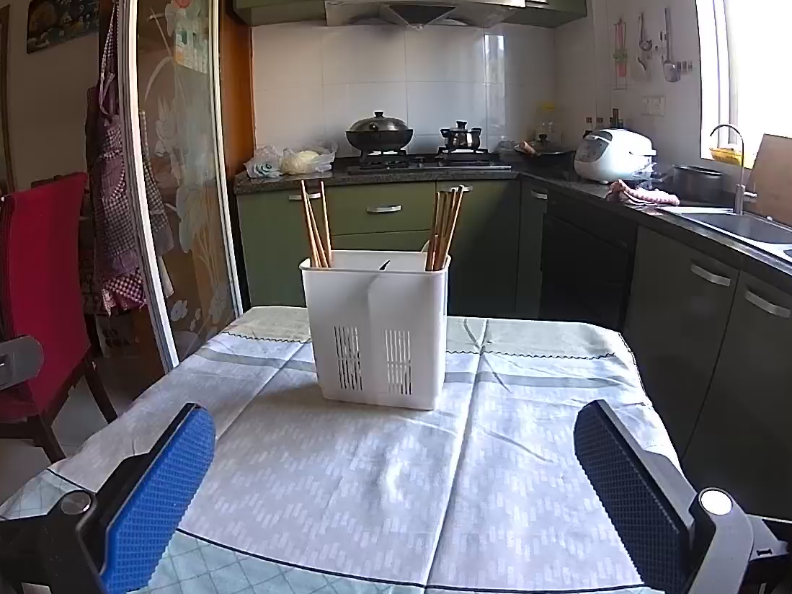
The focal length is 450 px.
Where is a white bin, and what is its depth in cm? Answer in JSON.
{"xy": [375, 324], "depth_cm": 43.4}
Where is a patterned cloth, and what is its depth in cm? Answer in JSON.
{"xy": [366, 574], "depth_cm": 27.1}
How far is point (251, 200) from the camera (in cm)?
182.9
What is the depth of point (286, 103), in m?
2.205
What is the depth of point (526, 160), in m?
2.023
